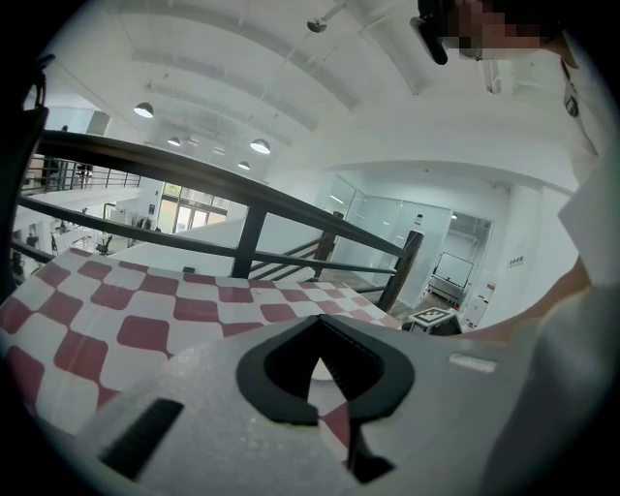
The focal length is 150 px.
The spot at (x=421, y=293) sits 298 centimetres from the camera.
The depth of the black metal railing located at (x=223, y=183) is 38 centimetres.
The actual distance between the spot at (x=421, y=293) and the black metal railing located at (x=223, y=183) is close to 407 centimetres.
